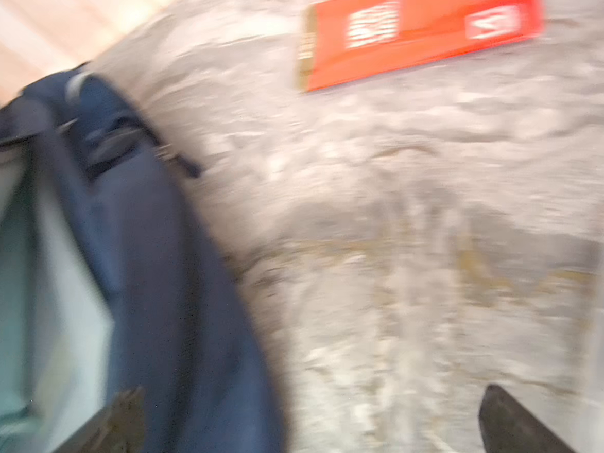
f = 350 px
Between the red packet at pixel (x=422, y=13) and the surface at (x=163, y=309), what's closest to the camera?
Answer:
the surface at (x=163, y=309)
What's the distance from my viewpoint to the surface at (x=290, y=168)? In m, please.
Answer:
0.257 m
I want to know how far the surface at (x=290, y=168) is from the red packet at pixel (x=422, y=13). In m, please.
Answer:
0.138 m
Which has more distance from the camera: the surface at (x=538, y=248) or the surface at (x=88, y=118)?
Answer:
the surface at (x=88, y=118)
